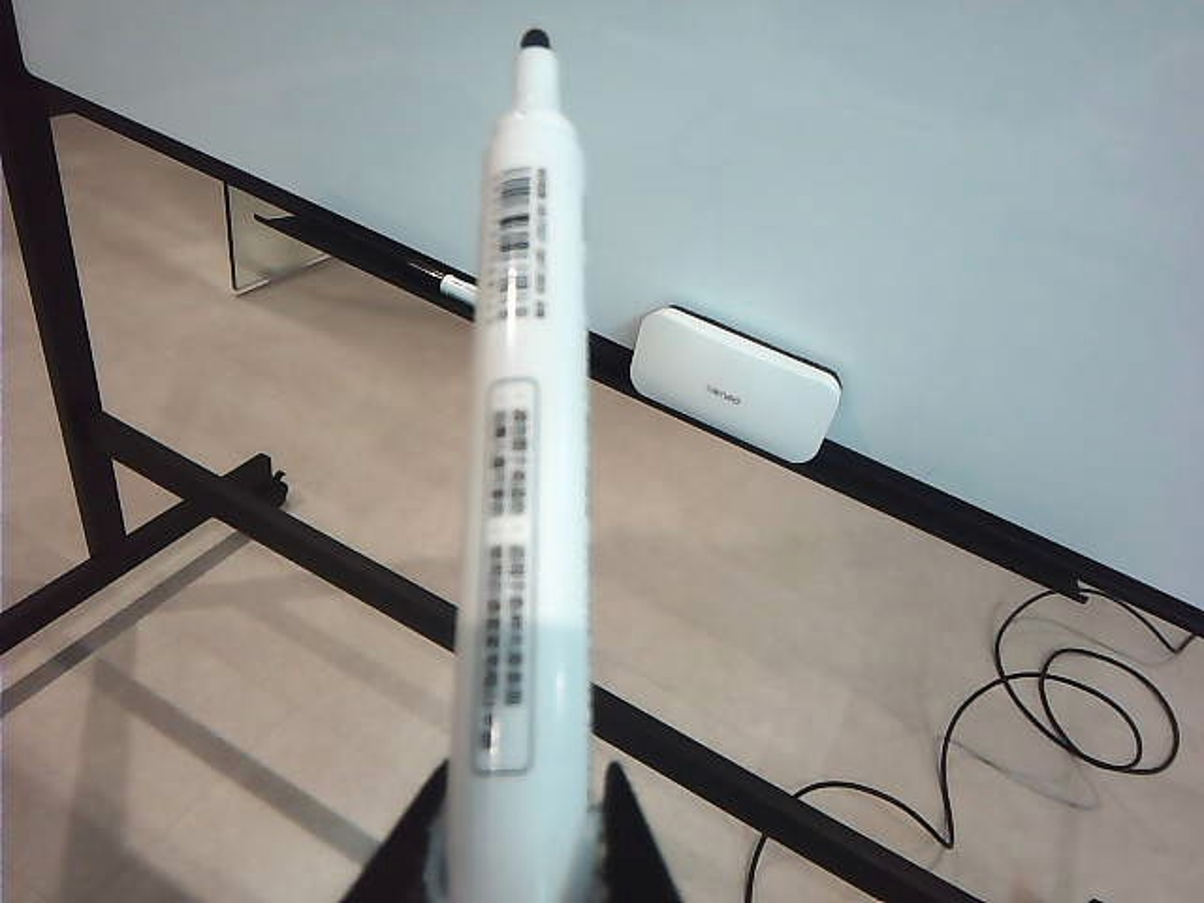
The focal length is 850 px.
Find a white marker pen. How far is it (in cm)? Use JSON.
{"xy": [520, 841], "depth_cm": 8.0}
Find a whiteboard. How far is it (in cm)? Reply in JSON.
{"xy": [943, 198], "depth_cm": 44.3}
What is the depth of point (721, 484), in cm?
161.9
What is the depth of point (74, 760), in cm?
97.9
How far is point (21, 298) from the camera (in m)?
1.660
